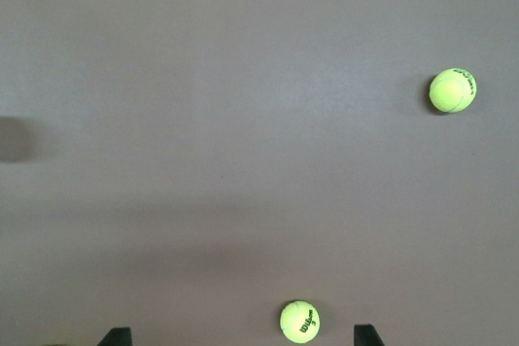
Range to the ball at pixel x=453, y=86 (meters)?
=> 0.563 meters.
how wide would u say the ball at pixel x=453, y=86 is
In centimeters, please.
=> roughly 6.6 centimeters
